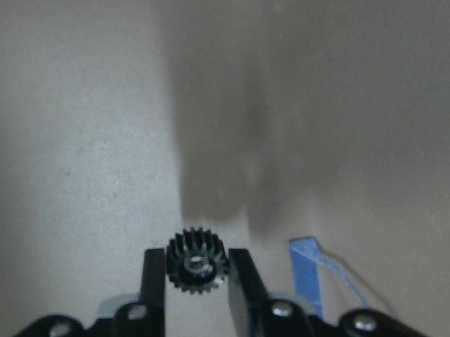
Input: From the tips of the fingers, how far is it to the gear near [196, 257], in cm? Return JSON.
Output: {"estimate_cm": 1.0}
